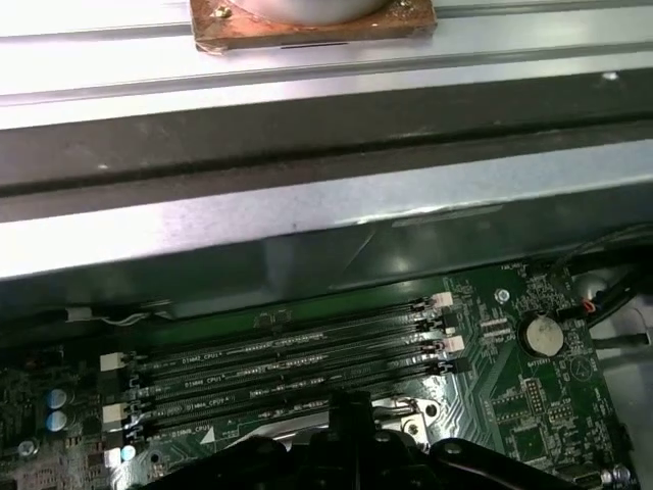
please estimate depth for the spot at pixel (418, 21)
Report lengths in cm. 26.5 centimeters
For this image, determine the depth of the spot at pixel (469, 449). Report lengths in cm. 10.4 centimeters
If I drew a straight line from the spot at pixel (65, 239) to the spot at pixel (192, 87), how long would it be? Report lengths in cm. 22.3 centimeters
In this picture, how far from the camera is the spot at pixel (83, 81)? Report lengths in cm. 23.2 centimeters
Can you tell me whether the spot at pixel (181, 21) or the spot at pixel (273, 369) is closer to the camera? The spot at pixel (273, 369)
From the camera's point of view, which is nearer: the spot at pixel (65, 239) or the spot at pixel (192, 87)? The spot at pixel (65, 239)
